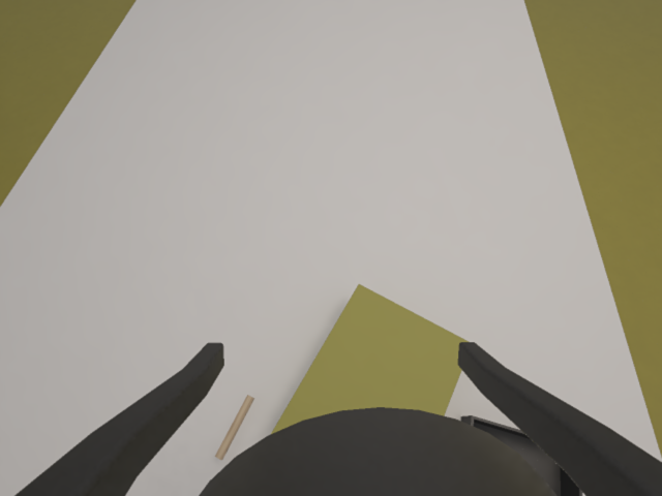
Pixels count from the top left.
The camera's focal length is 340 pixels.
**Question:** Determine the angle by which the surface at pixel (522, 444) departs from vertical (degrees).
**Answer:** Approximately 90°

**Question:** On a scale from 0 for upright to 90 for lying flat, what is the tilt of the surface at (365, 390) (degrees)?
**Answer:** Approximately 90°

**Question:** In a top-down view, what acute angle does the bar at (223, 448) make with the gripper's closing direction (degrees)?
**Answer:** Approximately 65°

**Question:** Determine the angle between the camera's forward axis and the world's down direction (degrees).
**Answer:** Approximately 28°

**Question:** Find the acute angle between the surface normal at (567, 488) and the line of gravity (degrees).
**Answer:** Approximately 90°

